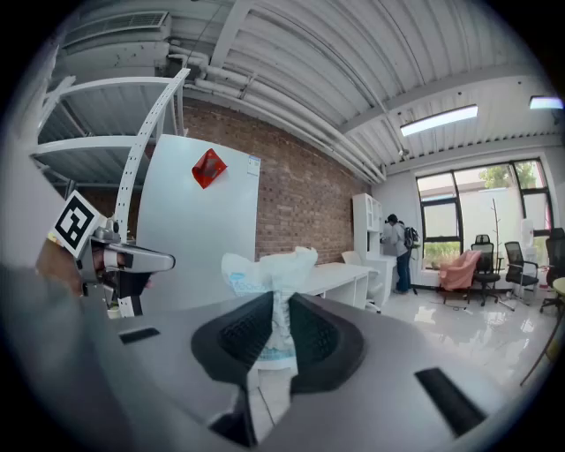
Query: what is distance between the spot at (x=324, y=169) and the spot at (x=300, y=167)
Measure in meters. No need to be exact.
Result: 0.53 meters.
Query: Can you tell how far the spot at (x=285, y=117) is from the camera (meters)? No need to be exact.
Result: 1.34 meters.
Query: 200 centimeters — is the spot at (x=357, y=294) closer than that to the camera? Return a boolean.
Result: True
